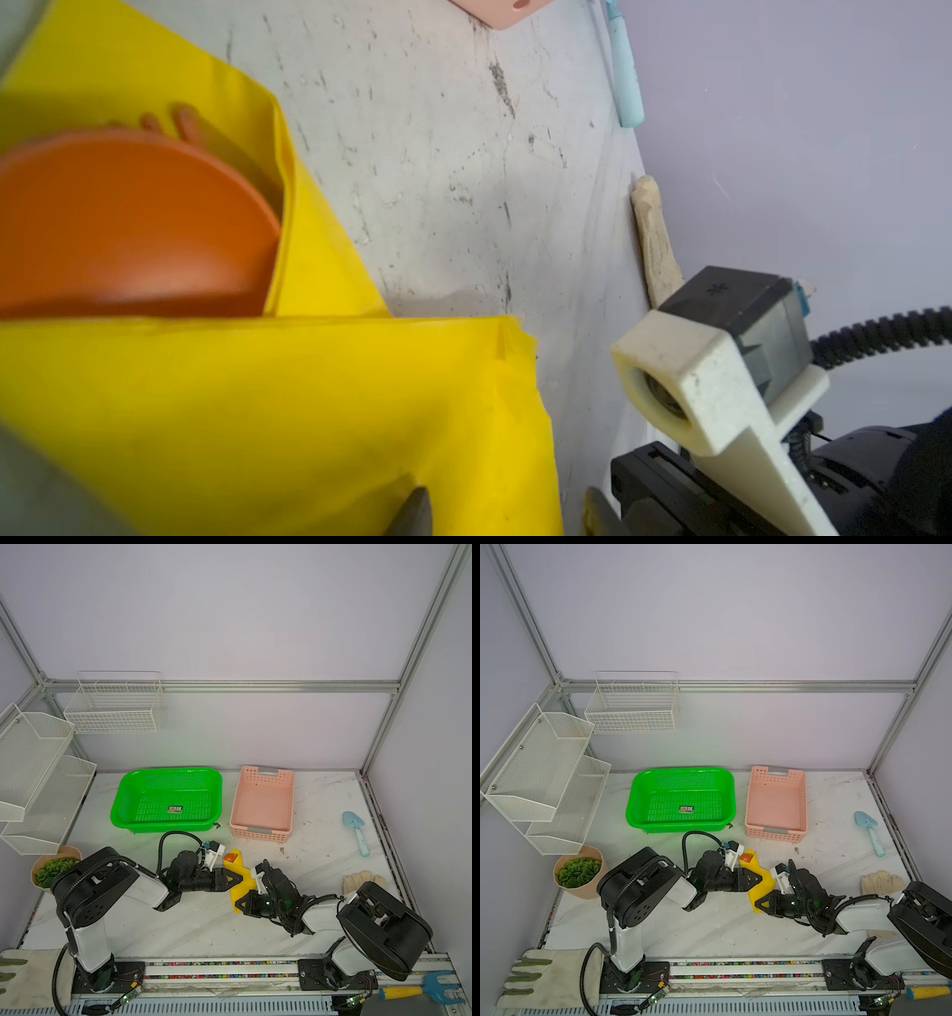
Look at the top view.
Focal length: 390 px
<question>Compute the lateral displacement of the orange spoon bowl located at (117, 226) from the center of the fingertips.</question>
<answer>Left: 6.0 cm</answer>
